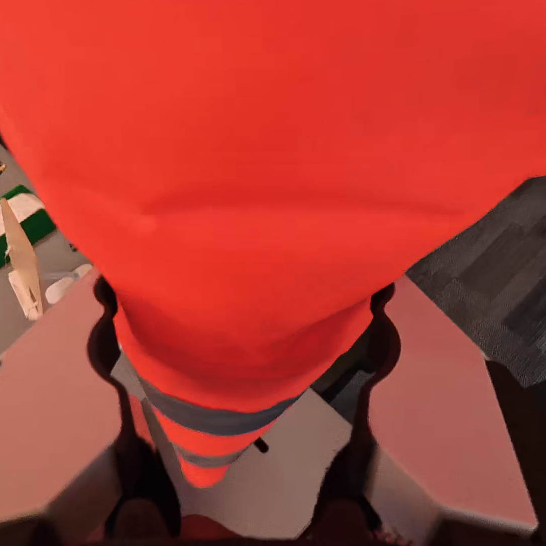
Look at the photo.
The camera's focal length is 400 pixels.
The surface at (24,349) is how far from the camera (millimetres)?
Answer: About 85 millimetres.
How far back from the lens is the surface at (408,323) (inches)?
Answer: About 3.9 inches.
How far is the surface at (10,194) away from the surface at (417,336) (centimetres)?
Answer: About 170.4 centimetres.
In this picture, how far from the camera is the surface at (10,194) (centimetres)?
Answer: About 144.4 centimetres.
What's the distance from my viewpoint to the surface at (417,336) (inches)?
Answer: About 3.8 inches.
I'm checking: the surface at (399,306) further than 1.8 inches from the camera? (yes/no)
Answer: Yes.
